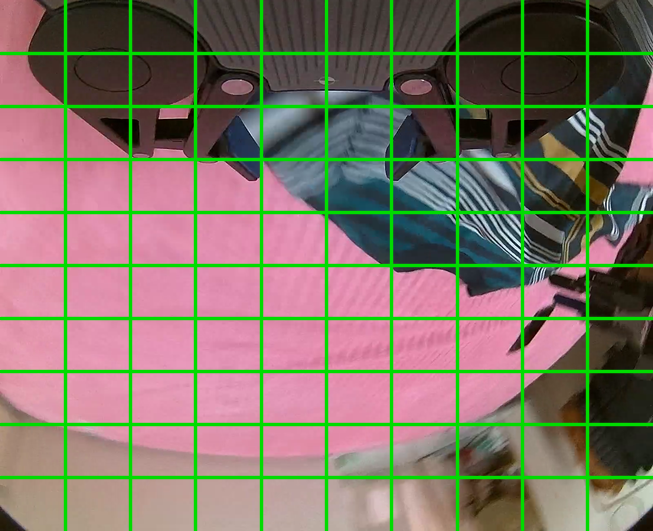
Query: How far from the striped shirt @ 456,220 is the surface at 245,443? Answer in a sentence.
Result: The actual distance between the surface at 245,443 and the striped shirt @ 456,220 is close to 25.7 inches.
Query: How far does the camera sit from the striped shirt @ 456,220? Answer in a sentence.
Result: From where the picture was taken, the striped shirt @ 456,220 is about 11.2 inches away.
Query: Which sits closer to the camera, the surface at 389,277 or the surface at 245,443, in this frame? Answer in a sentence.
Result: When the surface at 389,277 and the surface at 245,443 are compared by distance to the camera, the closer is the surface at 389,277.
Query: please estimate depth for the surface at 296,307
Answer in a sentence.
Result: The z-distance from the camera to the surface at 296,307 is 12.8 inches.
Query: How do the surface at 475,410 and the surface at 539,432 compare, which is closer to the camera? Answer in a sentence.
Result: Depth-wise, of the surface at 475,410 and the surface at 539,432, the nearer is the surface at 475,410.
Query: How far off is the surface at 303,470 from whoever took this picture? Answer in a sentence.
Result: In camera coordinates, the surface at 303,470 has a depth of 31.8 inches.
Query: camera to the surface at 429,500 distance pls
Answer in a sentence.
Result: The distance from the camera to the surface at 429,500 comes out to 47.4 inches.
